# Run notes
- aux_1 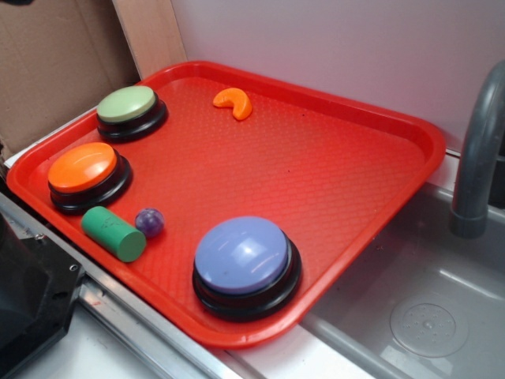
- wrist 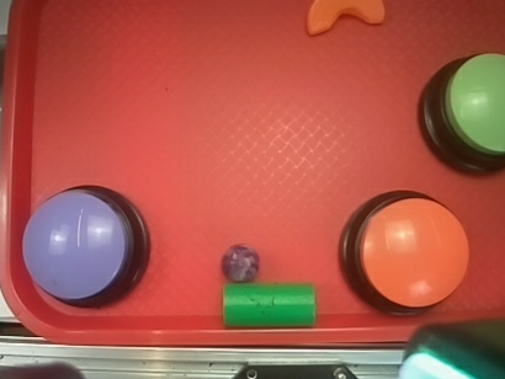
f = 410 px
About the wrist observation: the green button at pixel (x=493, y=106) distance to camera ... 27 cm
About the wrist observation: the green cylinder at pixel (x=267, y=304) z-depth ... 26 cm
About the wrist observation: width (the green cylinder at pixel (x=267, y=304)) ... 3 cm
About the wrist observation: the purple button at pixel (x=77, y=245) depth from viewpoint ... 25 cm
